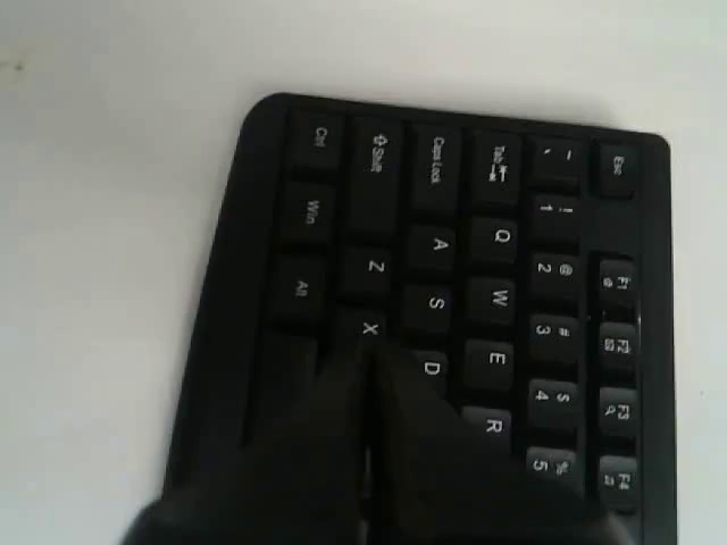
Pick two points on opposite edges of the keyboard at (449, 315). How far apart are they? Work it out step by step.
Real span: about 14.0 cm
Edge pixels: (203, 287), (672, 341)
Span in the image = sqrt((672 - 203)^2 + (341 - 287)^2) = 472 px
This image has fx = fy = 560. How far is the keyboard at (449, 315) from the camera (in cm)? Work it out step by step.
Depth = focal length * real span / span in the image = 560 * 14.0 / 472 = 16.6 cm
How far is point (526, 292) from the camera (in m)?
0.17
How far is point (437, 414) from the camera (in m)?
0.08
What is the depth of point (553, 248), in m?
0.17
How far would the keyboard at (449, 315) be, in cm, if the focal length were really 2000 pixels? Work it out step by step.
Depth = focal length * real span / span in the image = 2000 * 14.0 / 472 = 59.3 cm
